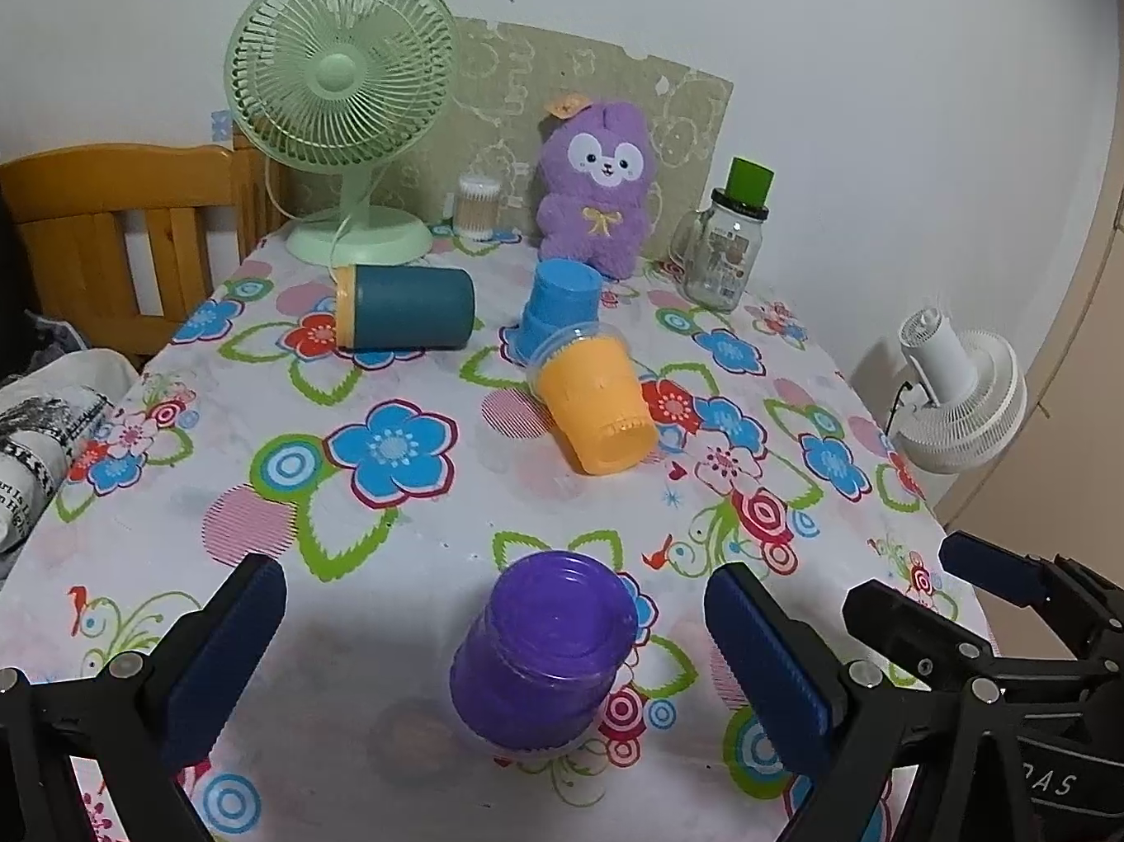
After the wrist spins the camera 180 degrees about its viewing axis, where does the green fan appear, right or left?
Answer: right
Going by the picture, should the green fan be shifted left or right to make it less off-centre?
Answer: right
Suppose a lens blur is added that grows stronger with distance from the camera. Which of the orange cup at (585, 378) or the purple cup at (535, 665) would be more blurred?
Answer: the orange cup
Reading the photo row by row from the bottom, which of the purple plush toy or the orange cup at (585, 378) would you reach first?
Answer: the orange cup
